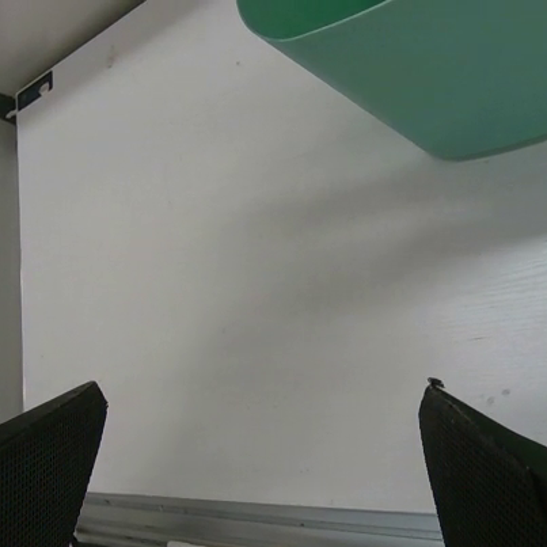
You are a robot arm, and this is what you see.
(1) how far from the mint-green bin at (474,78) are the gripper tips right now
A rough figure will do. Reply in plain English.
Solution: 29 centimetres away.
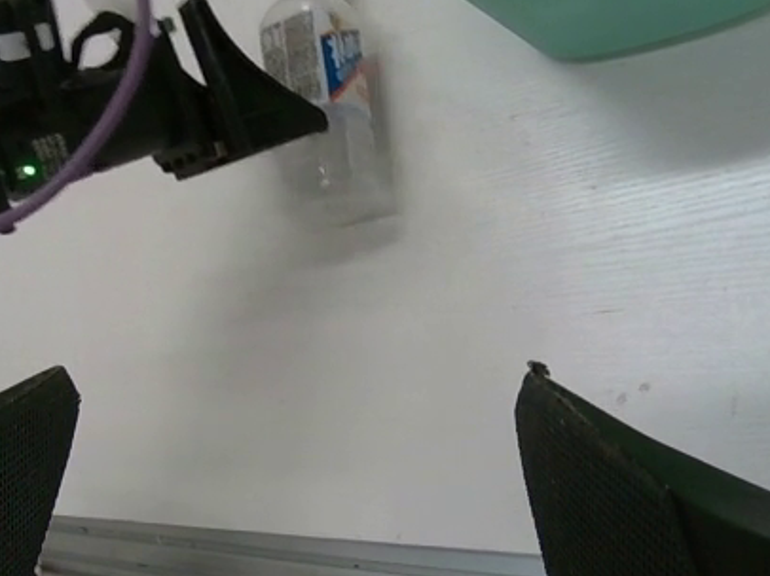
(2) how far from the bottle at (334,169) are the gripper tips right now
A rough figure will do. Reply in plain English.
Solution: 42 centimetres away.
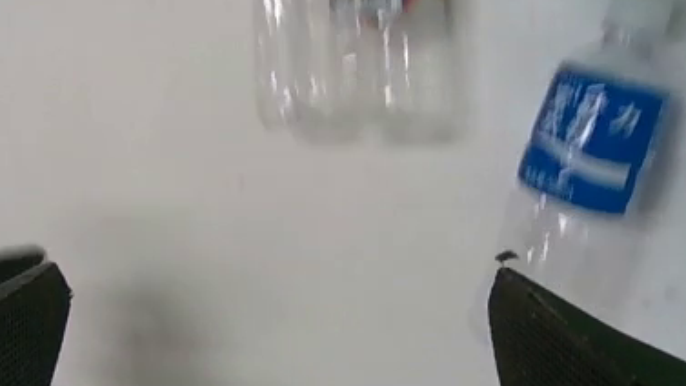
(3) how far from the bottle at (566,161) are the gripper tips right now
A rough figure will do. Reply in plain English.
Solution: 26 centimetres away.
